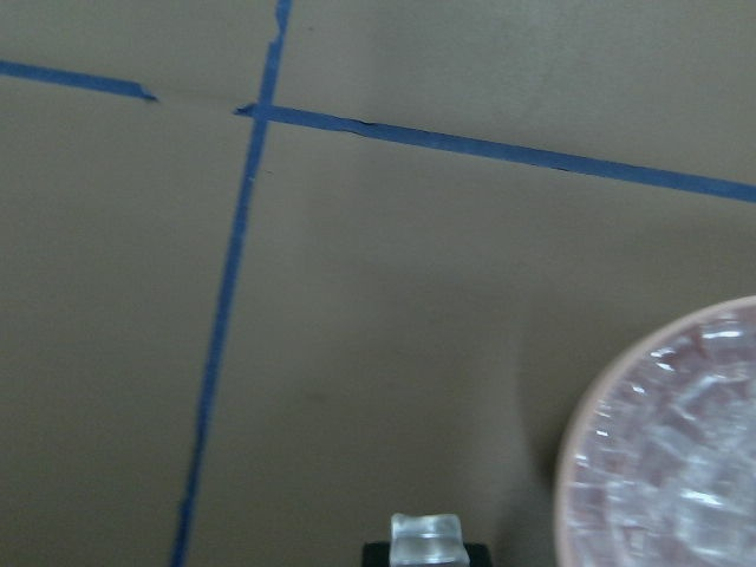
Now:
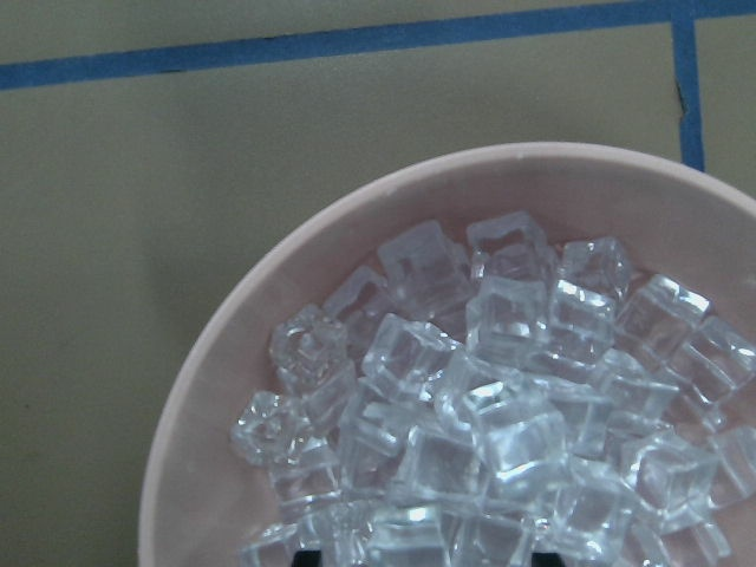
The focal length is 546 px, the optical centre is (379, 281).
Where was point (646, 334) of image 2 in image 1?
out of view
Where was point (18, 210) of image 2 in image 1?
[437, 228]
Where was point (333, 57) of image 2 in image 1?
[677, 190]
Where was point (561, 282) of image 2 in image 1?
out of view
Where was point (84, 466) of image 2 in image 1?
[421, 403]
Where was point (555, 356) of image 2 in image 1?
out of view
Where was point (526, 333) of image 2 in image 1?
out of view
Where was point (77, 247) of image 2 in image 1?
[466, 262]
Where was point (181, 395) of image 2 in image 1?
[617, 377]
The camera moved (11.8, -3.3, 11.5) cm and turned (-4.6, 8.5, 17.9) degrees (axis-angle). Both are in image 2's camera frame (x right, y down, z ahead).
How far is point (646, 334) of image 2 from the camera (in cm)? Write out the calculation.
Same point in image 1: out of view, so can't triangulate
Depth ≈ 18.0 cm
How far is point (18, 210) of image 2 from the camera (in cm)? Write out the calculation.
Same point in image 1: (437, 228)
Lens distortion: small
With the camera's turn undone = (437, 228) rotated by (4.6, -8.5, -17.9) degrees = (331, 181)
Shift in x = 331 − 18 = 313 px
Pixels from centre = 331 − 379 = -48 px
Depth = (focal length × move right − pixels from centre × move ahead) ÷ shift = (546 × 11.8 − (-48) × 11.5) ÷ 313 = (6442.8 − (-552)) ÷ 313 = 6994.8 ÷ 313 = 22.3 cm
